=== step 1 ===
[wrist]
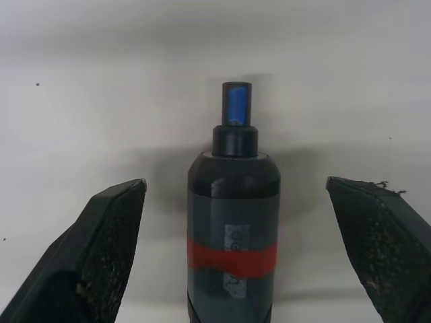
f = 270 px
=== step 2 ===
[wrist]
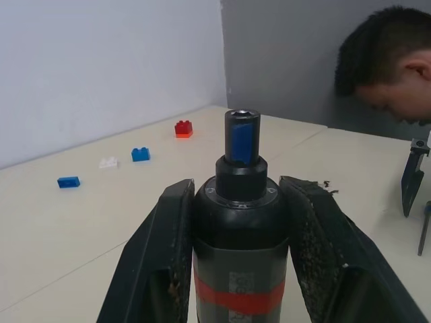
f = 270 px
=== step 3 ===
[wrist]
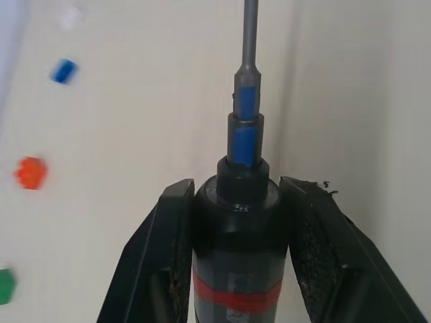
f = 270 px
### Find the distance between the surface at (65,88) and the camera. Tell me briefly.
It's roughly 0.347 m from the lens.

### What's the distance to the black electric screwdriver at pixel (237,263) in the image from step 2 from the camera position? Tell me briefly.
0.079 m from the camera.

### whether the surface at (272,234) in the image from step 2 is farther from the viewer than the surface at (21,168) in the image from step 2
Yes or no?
no

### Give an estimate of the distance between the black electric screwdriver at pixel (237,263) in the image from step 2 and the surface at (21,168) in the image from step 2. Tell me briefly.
Approximately 0.564 m.

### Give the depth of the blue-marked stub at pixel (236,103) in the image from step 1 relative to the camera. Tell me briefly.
I'd say 0.096 m.

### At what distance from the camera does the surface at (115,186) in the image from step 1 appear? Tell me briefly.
0.090 m from the camera.

